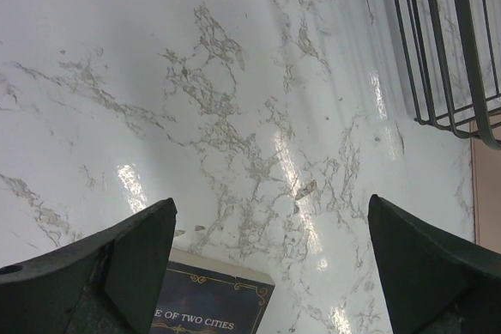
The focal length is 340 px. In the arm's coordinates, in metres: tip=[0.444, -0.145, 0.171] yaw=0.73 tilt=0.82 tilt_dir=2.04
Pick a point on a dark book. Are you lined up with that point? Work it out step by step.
Dark book: pixel (213, 300)
Spot straight below the gripper: (225, 168)
Gap right in the image ≈ -0.015 m
Gap up in the image ≈ -0.114 m
Image right, in the arm's axes = (cos(yaw), sin(yaw)) = (cos(0.73), sin(0.73)) = (0.745, 0.667)
Image up, in the arm's axes = (-sin(yaw), cos(yaw)) = (-0.667, 0.745)
Move = gap right * image right + gap up * image up = -0.015 * (0.745, 0.667) + (-0.114) * (-0.667, 0.745) = (0.065, -0.095) m
Target = tip + move = (0.444, -0.145) + (0.065, -0.095) = (0.509, -0.240) m
Distance to move = sqrt(0.065^2 + (-0.095)^2) = 0.115 m
Lined up (within 0.02 m)? 0.115 >= 0.02, so no
